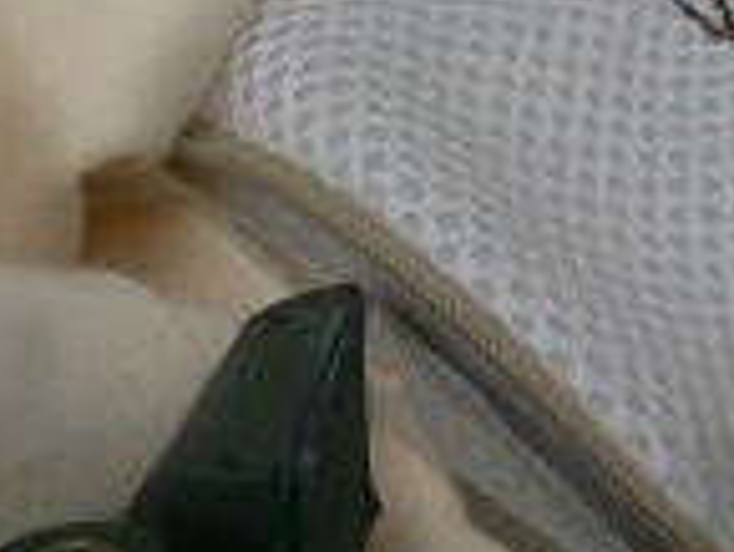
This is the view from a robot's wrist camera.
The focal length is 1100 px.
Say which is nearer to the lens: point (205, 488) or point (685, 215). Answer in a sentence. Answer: Looking at point (205, 488) and point (685, 215), the camera sits closer to point (205, 488).
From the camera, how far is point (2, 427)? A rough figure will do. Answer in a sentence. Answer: The z-distance from the camera to point (2, 427) is 11 centimeters.
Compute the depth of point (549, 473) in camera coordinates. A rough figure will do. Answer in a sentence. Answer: Point (549, 473) has a depth from the camera of 10 centimeters.
